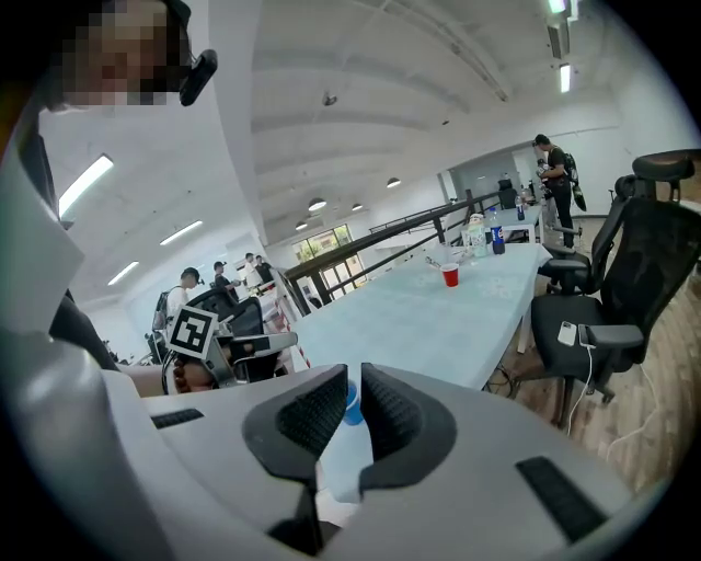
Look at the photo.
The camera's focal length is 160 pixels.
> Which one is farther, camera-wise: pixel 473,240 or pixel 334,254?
pixel 334,254
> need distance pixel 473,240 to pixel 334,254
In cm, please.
~85.8 centimeters
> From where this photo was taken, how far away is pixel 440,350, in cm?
~37.1 centimeters
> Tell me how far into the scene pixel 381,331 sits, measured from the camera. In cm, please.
~54.3 centimeters
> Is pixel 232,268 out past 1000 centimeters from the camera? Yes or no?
no
